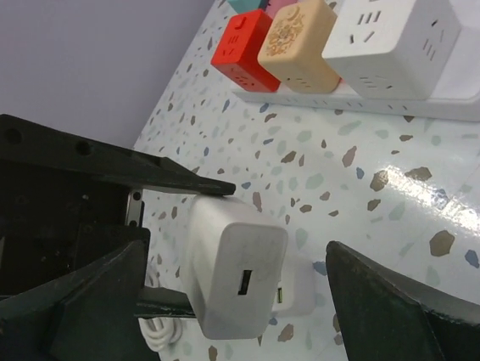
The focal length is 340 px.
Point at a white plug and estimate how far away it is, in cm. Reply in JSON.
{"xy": [295, 292], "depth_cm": 27.3}
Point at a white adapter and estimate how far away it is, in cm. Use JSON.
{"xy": [235, 246], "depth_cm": 13.8}
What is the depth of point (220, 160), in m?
0.458
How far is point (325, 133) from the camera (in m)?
0.334
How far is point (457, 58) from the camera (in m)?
0.226
